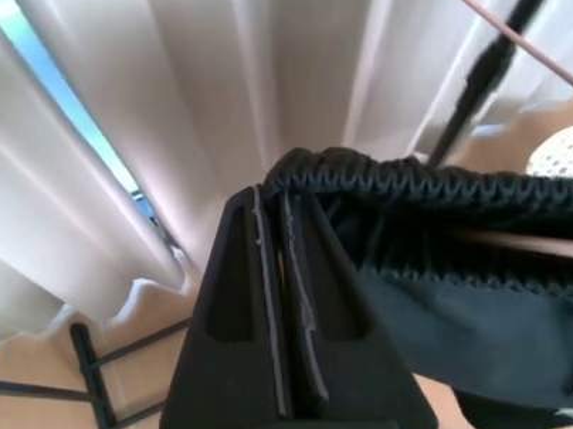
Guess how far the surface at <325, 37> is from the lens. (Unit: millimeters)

~720 mm.

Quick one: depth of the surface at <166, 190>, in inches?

~32.1 in.

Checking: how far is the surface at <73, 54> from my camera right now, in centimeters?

~50.0 cm.

